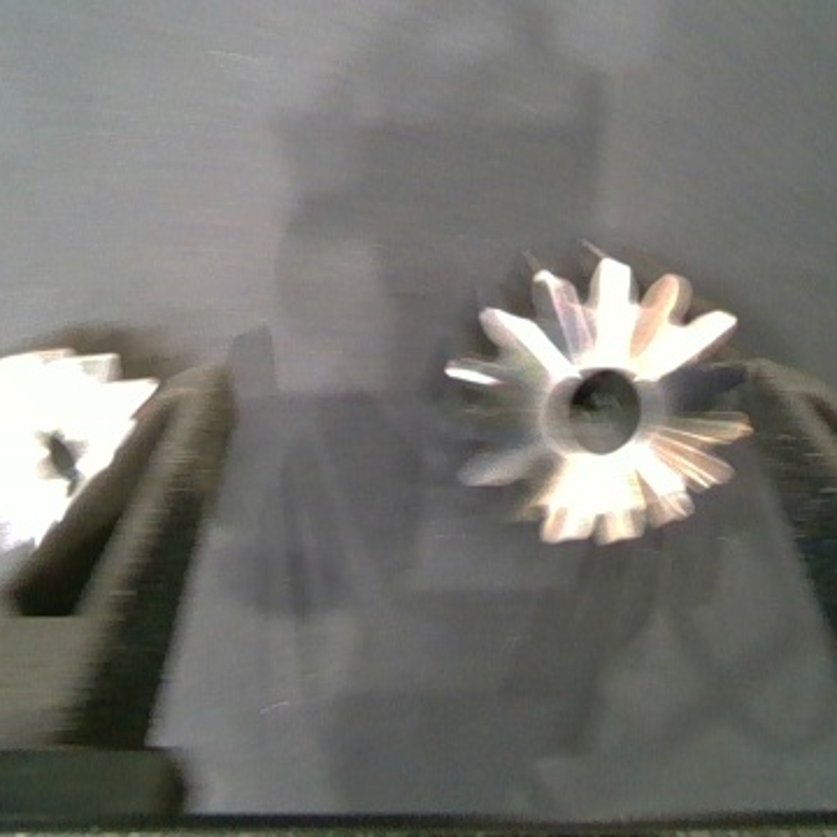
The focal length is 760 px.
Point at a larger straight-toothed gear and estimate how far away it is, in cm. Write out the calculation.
Pixel: (610, 456)
Edges: (585, 302), (616, 540)
Size in pixels = sqrt((616 - 585)^2 + (540 - 302)^2) = 240 px
Real size: about 4.4 cm
Distance from the camera = focal length * real size / size in pixels = 760 * 4.4 / 240 = 13.9 cm
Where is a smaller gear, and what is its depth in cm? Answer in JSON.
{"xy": [43, 408], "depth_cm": 13.7}
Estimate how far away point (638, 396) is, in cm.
13.0
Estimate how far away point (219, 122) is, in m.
0.141
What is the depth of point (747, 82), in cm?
13.4
